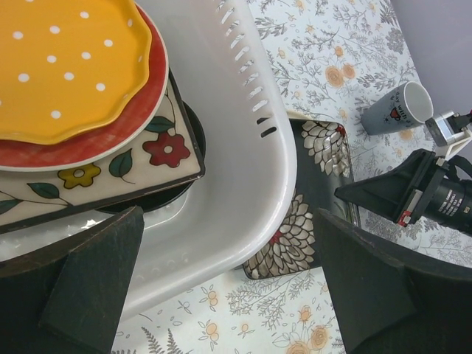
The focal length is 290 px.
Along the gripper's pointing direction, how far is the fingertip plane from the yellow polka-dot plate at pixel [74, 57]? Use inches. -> 6.5 inches
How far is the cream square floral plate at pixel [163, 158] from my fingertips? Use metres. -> 0.144 metres
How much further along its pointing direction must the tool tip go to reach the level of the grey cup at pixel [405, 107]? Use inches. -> 10.4 inches
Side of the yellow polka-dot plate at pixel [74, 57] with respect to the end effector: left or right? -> left
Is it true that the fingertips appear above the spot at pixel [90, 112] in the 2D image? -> no
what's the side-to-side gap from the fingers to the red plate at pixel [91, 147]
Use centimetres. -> left: 11.4 centimetres
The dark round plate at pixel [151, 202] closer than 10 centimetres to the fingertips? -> no
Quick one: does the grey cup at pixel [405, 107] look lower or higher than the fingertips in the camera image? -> higher
